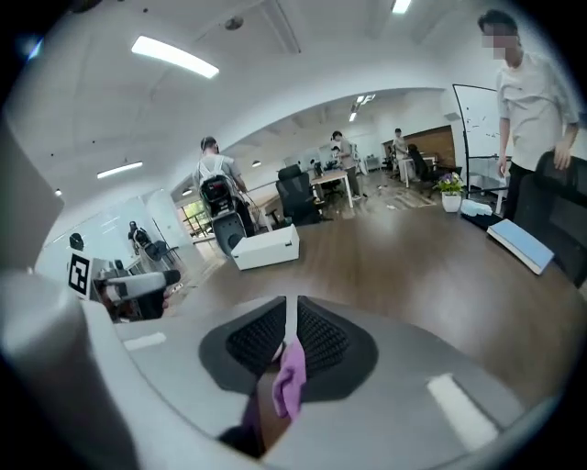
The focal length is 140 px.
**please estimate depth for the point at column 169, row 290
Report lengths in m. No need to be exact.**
2.1 meters.

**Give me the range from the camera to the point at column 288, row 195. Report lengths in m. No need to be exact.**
2.0 meters.

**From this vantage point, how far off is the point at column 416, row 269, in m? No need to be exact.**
0.3 meters.

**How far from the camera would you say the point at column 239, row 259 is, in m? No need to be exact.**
0.5 meters.

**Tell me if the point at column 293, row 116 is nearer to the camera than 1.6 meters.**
Nope.

